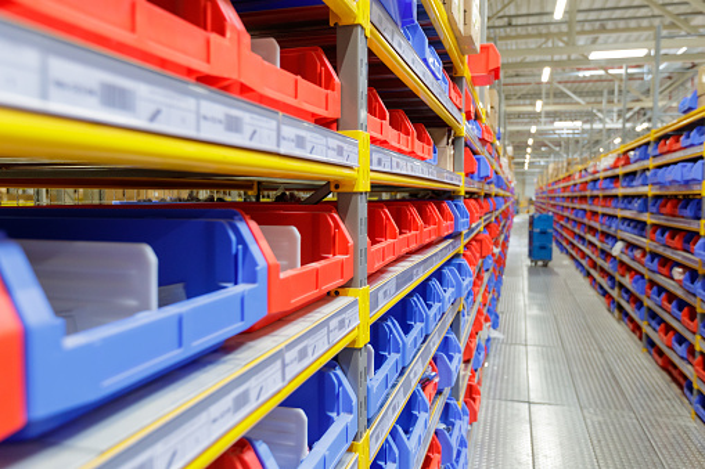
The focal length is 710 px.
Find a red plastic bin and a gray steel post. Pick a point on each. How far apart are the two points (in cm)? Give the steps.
Red plastic bin: at (313, 253), depth ~ 120.6 cm
Gray steel post: at (353, 199), depth ~ 124.0 cm
Offset across the image ~ 11.5 cm
Depth offset = 124.0 - 120.6 = 3.4 cm
Distance = sqrt(offset across the image**2 + depth offset**2) = sqrt(11.5**2 + 3.4**2) = 12.0 cm
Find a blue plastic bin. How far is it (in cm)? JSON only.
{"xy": [384, 361], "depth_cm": 156.0}
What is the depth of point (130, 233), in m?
0.947
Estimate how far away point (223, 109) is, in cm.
85.4
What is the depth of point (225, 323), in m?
0.866
